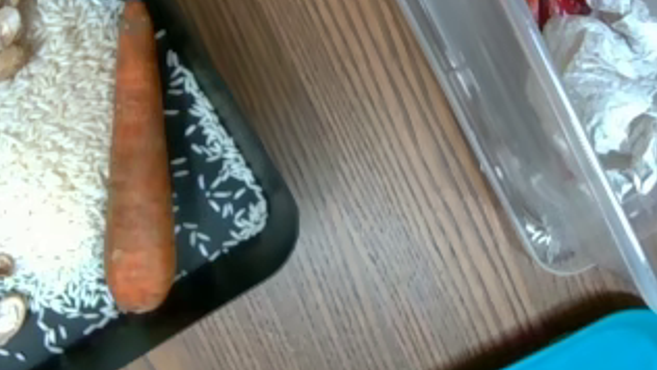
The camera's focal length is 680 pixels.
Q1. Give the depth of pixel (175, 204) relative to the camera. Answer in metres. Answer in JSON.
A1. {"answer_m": 0.300}

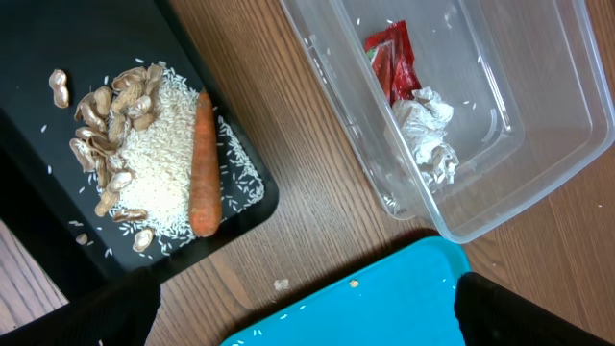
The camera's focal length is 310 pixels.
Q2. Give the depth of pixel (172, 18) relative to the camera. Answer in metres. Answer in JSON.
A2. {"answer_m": 0.263}

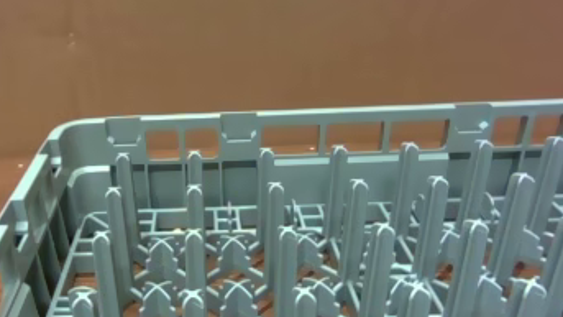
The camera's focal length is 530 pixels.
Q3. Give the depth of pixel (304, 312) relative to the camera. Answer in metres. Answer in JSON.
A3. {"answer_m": 0.266}

